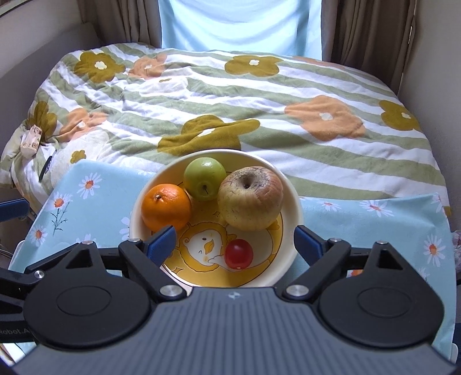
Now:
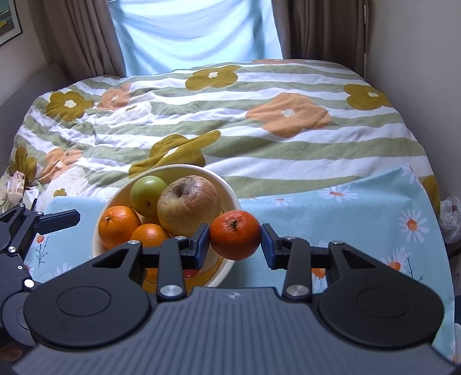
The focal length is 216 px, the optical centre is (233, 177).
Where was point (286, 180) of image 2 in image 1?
[319, 182]
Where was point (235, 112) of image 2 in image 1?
[274, 104]
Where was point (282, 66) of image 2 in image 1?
[323, 68]
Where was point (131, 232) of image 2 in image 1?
[183, 215]
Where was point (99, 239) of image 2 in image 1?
[141, 216]
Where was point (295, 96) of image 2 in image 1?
[334, 101]
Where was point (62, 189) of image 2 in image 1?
[82, 151]
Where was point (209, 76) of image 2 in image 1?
[250, 63]
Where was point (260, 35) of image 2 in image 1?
[303, 32]
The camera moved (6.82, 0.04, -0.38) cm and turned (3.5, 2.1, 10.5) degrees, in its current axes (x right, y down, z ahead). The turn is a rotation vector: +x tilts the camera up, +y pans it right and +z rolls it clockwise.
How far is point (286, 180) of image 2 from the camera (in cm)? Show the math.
Same point in image 1: (319, 182)
Lens distortion: too large to triangulate
Estimated depth: about 53.3 cm
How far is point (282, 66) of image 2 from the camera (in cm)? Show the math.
Same point in image 1: (323, 68)
Lens distortion: too large to triangulate
Estimated depth: about 95.9 cm
